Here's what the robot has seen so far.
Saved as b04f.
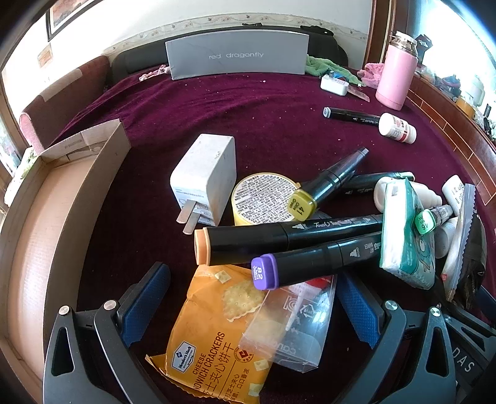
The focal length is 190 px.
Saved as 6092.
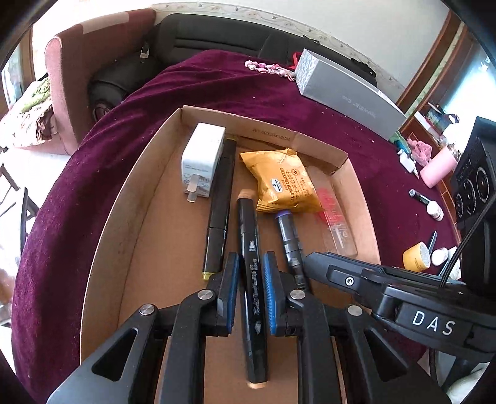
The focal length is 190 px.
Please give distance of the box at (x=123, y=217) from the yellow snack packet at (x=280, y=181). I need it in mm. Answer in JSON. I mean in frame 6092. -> {"estimate_mm": 120}
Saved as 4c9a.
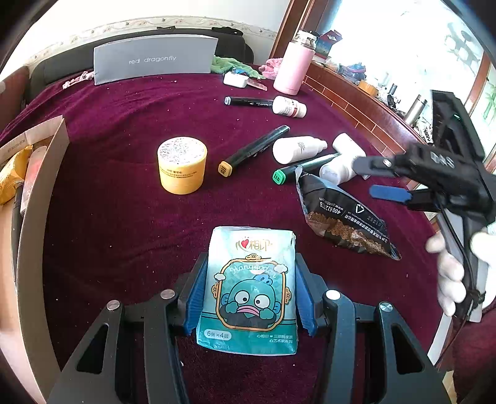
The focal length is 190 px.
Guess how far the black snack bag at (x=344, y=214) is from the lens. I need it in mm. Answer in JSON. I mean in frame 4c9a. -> {"estimate_mm": 146}
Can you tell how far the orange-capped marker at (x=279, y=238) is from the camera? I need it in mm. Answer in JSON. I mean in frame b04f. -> {"estimate_mm": 82}
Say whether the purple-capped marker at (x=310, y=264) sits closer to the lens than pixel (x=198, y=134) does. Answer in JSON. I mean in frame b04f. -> {"estimate": true}
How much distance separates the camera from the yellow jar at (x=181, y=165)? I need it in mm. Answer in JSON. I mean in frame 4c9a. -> {"estimate_mm": 126}
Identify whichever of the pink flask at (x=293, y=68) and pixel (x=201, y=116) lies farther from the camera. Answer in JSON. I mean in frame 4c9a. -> {"estimate": "pink flask at (x=293, y=68)"}
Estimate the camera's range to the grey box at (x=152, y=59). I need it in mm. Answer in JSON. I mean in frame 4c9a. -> {"estimate_mm": 269}
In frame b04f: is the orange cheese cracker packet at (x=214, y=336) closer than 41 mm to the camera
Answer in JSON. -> {"estimate": false}
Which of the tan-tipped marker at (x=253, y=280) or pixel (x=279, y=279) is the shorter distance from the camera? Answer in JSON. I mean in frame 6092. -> {"estimate": "pixel (x=279, y=279)"}
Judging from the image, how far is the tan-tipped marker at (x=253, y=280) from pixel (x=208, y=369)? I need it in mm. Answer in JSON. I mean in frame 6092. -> {"estimate_mm": 70}
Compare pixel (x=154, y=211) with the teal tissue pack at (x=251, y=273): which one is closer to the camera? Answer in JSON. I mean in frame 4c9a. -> {"estimate": "teal tissue pack at (x=251, y=273)"}
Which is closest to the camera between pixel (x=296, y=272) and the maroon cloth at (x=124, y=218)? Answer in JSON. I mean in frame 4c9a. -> {"estimate": "pixel (x=296, y=272)"}
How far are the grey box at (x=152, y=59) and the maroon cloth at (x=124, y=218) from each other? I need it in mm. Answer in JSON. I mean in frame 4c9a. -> {"estimate_mm": 374}
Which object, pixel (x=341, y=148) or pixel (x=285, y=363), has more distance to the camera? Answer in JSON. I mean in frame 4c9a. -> {"estimate": "pixel (x=341, y=148)"}
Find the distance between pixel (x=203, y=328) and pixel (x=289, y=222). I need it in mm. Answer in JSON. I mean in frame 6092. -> {"estimate_mm": 105}
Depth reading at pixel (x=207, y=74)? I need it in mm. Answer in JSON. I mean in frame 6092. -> {"estimate_mm": 273}
